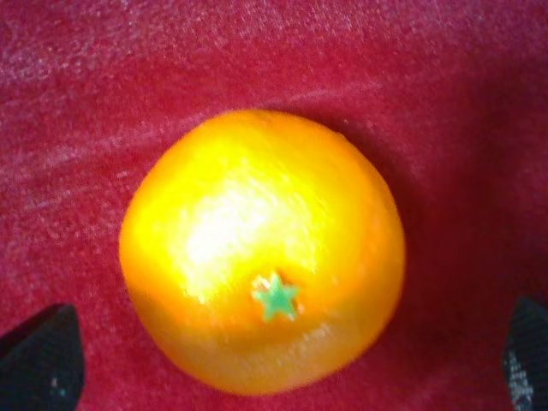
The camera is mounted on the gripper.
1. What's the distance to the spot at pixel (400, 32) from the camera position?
Its depth is about 0.164 m.
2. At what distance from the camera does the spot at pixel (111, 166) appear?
Depth: 0.163 m.
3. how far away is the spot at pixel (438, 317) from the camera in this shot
The depth is 0.186 m.
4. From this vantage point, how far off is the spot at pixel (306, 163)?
Roughly 0.120 m from the viewpoint.
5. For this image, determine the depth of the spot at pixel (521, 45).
Close to 0.168 m.
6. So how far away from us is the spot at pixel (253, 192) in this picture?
It's 0.116 m away.
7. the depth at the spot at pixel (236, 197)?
It's 0.116 m away.
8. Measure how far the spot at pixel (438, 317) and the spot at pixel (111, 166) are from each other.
~0.123 m
